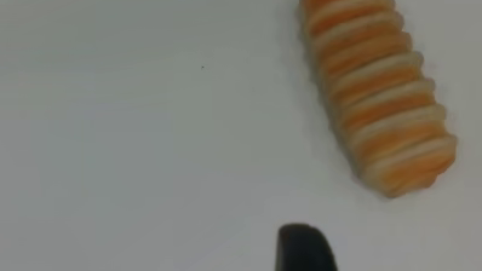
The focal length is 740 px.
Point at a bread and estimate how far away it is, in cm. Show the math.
Position in the image: (386, 113)
Opposite edges: (329, 102), (422, 64)
Span in pixels = sqrt((422 - 329)^2 + (102 - 64)^2) = 100 px
True span: about 6.2 cm
Depth = focal length * true span / span in pixels = 740 * 6.2 / 100 = 45.9 cm
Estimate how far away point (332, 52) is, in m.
0.478
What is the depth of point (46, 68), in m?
0.525
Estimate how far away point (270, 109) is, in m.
0.504
